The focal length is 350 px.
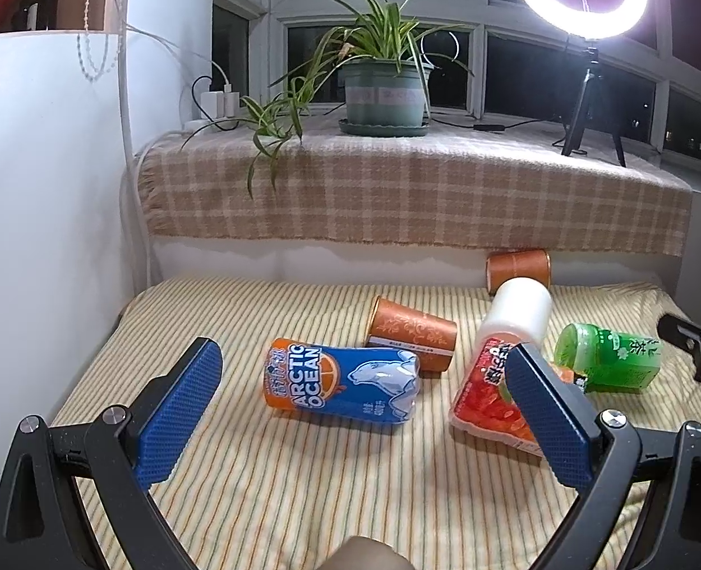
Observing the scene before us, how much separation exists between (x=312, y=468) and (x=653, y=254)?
2.049 ft

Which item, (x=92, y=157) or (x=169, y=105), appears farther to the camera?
(x=169, y=105)

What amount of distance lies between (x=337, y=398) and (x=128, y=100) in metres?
0.49

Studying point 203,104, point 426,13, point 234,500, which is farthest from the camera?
point 426,13

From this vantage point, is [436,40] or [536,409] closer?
[536,409]

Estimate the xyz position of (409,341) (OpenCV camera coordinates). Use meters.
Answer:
(0.054, 0.053, 0.316)

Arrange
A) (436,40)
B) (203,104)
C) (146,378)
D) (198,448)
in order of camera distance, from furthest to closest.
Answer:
1. (436,40)
2. (203,104)
3. (146,378)
4. (198,448)

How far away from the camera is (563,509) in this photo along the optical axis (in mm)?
194

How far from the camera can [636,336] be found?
27.3 centimetres

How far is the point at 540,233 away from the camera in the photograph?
0.43 m

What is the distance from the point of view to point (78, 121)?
0.30 metres

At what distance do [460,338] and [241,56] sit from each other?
105.5cm

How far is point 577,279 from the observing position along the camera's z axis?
471mm

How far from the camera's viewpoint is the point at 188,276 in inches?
20.09

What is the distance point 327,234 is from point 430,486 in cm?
33.8

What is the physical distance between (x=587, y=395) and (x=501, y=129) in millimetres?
551

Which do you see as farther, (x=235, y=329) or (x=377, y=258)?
(x=377, y=258)

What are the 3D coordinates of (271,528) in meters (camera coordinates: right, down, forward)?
(-0.058, 0.181, 0.204)

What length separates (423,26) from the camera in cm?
86.5

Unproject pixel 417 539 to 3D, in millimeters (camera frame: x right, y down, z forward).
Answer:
(45, 186, 196)

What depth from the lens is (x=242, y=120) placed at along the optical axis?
64.2 cm

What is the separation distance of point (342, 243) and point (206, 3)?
603 millimetres

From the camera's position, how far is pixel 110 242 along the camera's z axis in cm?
41.7
